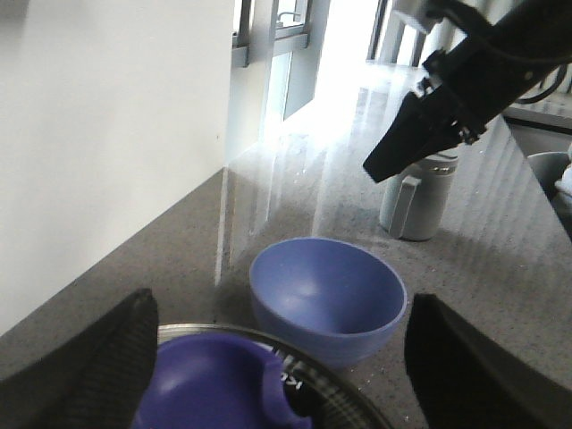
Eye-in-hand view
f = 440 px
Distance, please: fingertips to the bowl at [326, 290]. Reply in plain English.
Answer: That's about 361mm.
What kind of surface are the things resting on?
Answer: They are resting on a grey surface beside a plain, pale upright panel or wall.
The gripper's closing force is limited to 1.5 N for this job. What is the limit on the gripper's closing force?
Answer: The gripper's closing force is limited to 1.5 N.
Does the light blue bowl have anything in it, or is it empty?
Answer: The light blue bowl looks empty.
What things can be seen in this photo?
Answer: There is a light blue bowl, a purple-blue container on a dark round dish, a silvery cylindrical object, and part of a black gripper.
